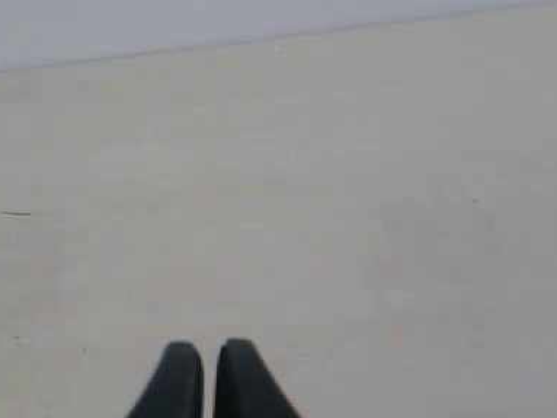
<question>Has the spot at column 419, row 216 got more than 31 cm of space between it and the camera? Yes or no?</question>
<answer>yes</answer>
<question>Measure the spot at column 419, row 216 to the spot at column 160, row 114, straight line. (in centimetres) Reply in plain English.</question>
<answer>The spot at column 419, row 216 and the spot at column 160, row 114 are 21.8 cm apart.</answer>
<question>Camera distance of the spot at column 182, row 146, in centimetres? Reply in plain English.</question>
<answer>The spot at column 182, row 146 has a depth from the camera of 49.3 cm.</answer>
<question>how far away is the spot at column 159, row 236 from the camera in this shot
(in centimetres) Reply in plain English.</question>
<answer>The z-distance from the camera to the spot at column 159, row 236 is 41.3 cm.</answer>
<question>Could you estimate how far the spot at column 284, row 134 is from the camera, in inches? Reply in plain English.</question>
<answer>From the lens, the spot at column 284, row 134 is about 19.6 in away.</answer>
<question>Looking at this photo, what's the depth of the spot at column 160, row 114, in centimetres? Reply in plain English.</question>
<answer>The spot at column 160, row 114 is at a depth of 53.4 cm.</answer>
